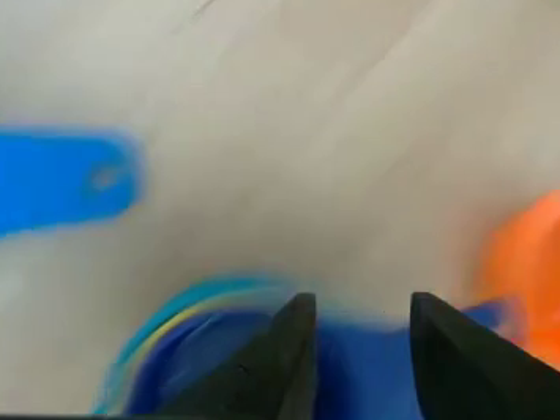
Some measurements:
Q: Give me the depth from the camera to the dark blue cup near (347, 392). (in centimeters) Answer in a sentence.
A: The estimated depth of the dark blue cup near (347, 392) from the camera is 16.3 cm.
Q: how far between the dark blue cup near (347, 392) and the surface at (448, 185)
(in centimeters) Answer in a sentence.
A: A straight line from the dark blue cup near (347, 392) to the surface at (448, 185) would be 10.9 cm long.
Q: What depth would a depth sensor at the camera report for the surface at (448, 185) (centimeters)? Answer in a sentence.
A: In camera coordinates, the surface at (448, 185) has a depth of 22.6 cm.
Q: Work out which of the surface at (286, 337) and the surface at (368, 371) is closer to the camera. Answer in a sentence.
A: Comparing the surface at (286, 337) with the surface at (368, 371), the nearer to the camera is the surface at (286, 337).
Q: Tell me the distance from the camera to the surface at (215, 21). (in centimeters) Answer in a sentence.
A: From the viewpoint of this photo, the surface at (215, 21) is 20.8 cm away.
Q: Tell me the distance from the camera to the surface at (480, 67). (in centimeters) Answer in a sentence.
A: From the lens, the surface at (480, 67) is about 22.6 cm away.
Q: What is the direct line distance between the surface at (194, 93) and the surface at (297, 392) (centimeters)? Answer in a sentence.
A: The surface at (194, 93) and the surface at (297, 392) sit about 15.7 cm from each other.
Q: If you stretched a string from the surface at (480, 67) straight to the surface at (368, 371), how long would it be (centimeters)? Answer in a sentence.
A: A string stretched from the surface at (480, 67) to the surface at (368, 371) would measure 14.7 cm.
